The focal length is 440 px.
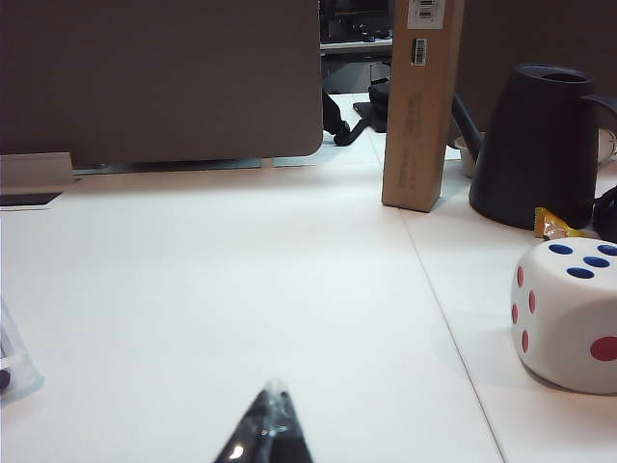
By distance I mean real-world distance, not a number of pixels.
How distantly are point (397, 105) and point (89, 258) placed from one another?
1.339ft

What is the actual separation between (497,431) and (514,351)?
0.084m

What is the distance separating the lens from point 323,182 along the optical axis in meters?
0.712

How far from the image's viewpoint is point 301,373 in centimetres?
33.2

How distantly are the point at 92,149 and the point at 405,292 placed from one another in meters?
0.600

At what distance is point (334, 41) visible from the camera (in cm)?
324.8

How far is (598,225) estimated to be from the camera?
1.659 ft

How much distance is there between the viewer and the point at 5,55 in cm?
67.6

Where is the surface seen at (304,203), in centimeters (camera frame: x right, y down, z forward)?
(-1.4, -3.9, 63.8)

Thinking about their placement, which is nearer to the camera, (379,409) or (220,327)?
(379,409)

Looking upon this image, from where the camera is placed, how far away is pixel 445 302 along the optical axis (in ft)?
1.341

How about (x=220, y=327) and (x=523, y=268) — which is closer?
(x=523, y=268)

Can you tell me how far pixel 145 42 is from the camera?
67.0 centimetres

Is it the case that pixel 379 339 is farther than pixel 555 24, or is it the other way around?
pixel 555 24

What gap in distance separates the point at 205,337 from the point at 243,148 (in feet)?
1.443

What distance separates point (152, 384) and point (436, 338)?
0.740 feet

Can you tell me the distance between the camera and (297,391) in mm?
317

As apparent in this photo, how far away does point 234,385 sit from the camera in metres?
0.324

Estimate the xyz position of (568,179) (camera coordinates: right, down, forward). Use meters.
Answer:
(0.291, -0.057, 0.505)

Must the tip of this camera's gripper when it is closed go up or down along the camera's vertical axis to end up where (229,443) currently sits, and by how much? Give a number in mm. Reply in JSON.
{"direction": "down", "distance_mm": 96}

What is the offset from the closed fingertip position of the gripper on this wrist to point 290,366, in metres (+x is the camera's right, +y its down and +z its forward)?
(-0.009, 0.068, 0.244)

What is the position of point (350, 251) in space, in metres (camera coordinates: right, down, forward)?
(0.042, 0.024, 0.501)

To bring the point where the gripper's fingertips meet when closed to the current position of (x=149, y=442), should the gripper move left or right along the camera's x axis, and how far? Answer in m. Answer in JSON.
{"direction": "left", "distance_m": 0.096}

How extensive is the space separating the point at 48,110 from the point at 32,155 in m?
0.079

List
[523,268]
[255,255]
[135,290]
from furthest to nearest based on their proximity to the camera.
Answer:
[255,255]
[135,290]
[523,268]

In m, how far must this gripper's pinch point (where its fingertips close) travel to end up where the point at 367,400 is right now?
0.231

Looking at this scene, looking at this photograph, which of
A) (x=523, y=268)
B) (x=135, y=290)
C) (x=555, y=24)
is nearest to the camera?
(x=523, y=268)
